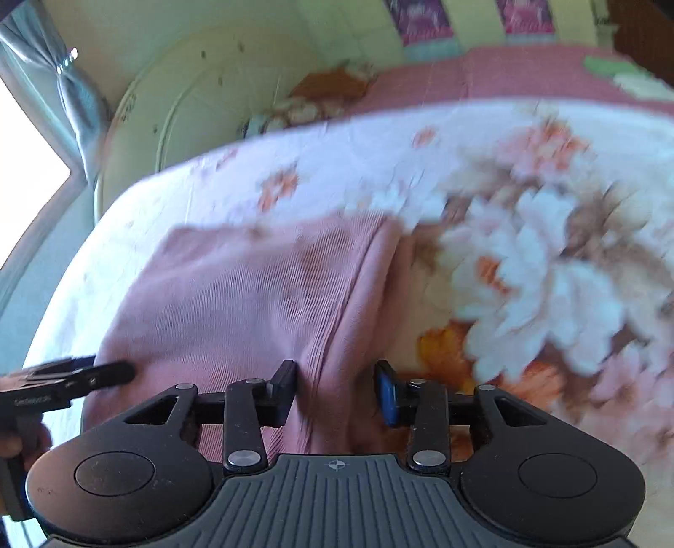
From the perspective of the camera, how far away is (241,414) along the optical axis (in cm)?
7.5

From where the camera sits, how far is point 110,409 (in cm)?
17.1

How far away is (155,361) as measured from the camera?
0.17 meters

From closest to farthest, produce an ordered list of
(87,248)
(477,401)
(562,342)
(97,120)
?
(477,401), (562,342), (87,248), (97,120)

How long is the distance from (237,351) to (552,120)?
0.32 metres

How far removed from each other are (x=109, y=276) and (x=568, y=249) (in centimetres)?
55.1

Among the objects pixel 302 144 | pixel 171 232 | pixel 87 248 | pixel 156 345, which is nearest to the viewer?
pixel 156 345

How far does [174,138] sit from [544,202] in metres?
1.20

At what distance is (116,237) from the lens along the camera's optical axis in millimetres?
460

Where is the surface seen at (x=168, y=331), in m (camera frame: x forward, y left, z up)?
(0.181, 0.109, -0.025)

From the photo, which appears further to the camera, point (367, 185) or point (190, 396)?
point (367, 185)

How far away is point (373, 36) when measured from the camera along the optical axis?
5.423 feet

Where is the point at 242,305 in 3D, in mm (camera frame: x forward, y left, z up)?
(169, 52, -7)

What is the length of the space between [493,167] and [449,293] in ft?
0.38

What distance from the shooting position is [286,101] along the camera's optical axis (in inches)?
48.51

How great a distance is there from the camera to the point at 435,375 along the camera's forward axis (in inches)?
5.74

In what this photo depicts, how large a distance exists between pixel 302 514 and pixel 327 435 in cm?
7.8

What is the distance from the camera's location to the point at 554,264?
146 millimetres

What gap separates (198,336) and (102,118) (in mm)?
1016

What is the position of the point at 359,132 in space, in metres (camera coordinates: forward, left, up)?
(0.322, -0.024, 0.179)

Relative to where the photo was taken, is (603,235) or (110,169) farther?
(110,169)

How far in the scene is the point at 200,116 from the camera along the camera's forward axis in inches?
41.09

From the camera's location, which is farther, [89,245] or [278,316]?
[89,245]
